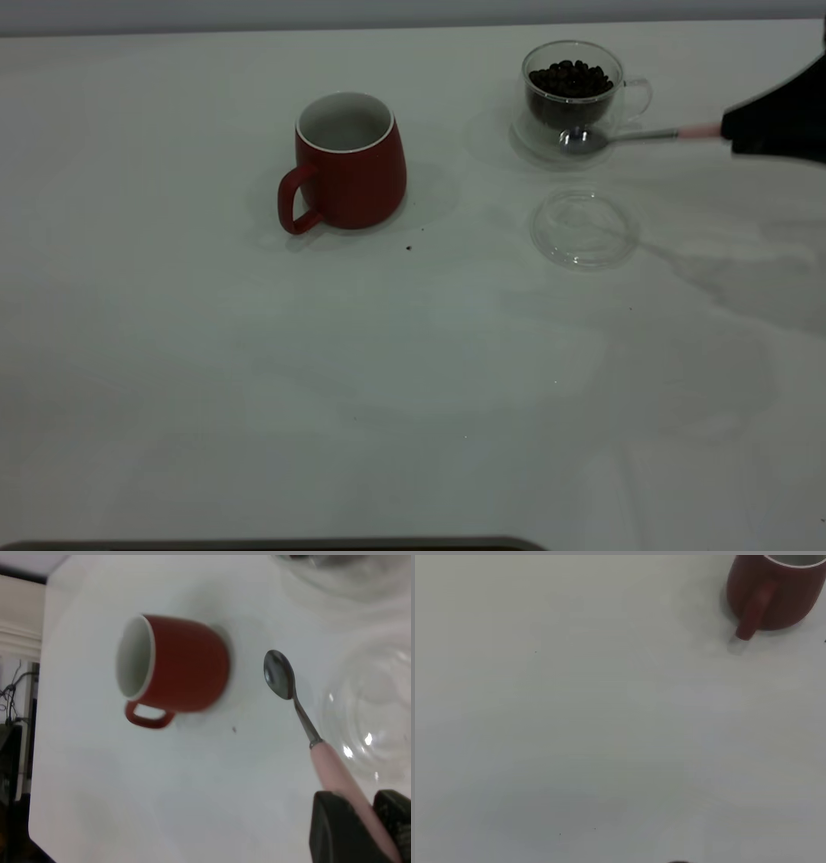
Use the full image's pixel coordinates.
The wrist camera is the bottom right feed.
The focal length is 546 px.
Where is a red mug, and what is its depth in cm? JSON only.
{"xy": [777, 591], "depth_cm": 51.2}
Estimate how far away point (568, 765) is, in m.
0.51
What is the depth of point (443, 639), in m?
0.57
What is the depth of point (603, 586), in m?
0.60
